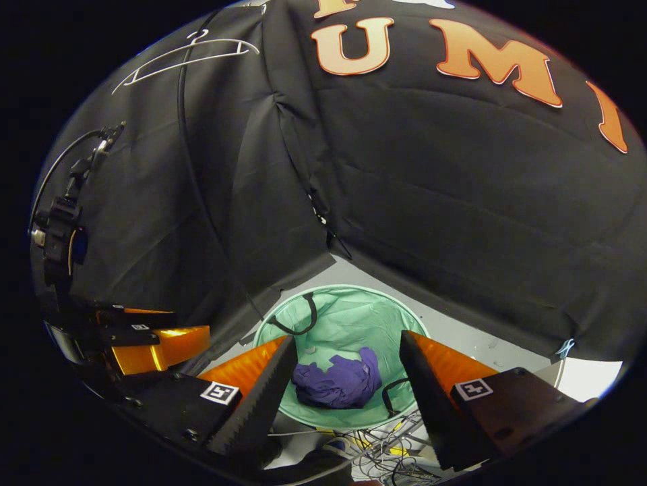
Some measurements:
(1) Could you check which is nearer to the camera, the point at column 467, row 252 or the point at column 527, row 252?
A) the point at column 527, row 252
B) the point at column 467, row 252
Solution: A
(2) How far is the point at column 459, row 214 to the point at column 285, row 268?
A) 0.90 m
B) 0.53 m
C) 0.31 m
Solution: A
(3) Camera distance of the point at column 351, row 229?
A) 0.58 m
B) 2.04 m
C) 1.09 m
Solution: C
(4) whats closer to the camera the point at column 285, row 268 or the point at column 287, row 125
A) the point at column 287, row 125
B) the point at column 285, row 268
Solution: A
(5) Which of these is closer to the viewer: the point at column 220, row 154 or the point at column 459, row 214?
A) the point at column 459, row 214
B) the point at column 220, row 154
Solution: A
